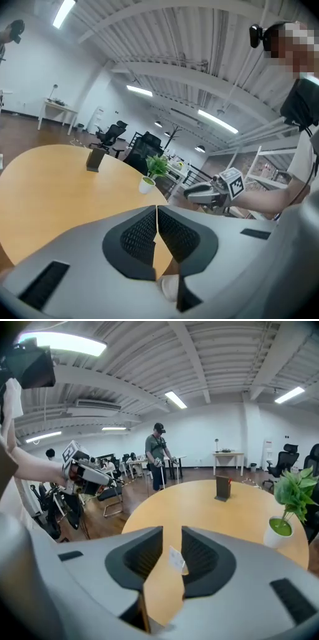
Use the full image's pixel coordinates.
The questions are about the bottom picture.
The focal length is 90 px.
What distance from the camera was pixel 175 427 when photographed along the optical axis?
12.566ft

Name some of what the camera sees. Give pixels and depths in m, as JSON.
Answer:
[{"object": "card stand", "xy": [175, 559], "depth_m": 0.243}]

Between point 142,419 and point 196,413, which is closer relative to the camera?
point 196,413

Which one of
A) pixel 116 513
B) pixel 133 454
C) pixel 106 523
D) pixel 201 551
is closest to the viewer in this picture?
pixel 201 551

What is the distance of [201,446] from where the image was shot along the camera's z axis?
355.3 cm

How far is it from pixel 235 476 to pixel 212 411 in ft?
8.642

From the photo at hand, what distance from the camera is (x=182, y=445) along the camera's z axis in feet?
13.053

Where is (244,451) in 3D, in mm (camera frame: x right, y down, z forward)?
(3222, -1165, 2661)

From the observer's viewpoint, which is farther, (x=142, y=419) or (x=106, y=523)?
(x=142, y=419)

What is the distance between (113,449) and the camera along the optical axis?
5.519 metres

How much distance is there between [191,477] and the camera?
10.162 ft

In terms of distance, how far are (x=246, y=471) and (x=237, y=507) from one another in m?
3.396

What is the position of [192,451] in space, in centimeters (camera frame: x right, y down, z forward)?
(145.2, -126.3, 385.3)

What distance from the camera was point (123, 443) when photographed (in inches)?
234.52

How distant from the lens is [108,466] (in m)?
3.343

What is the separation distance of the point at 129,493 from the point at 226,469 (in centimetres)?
370.2

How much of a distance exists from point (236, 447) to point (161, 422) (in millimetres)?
3508

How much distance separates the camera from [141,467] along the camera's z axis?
4.520m
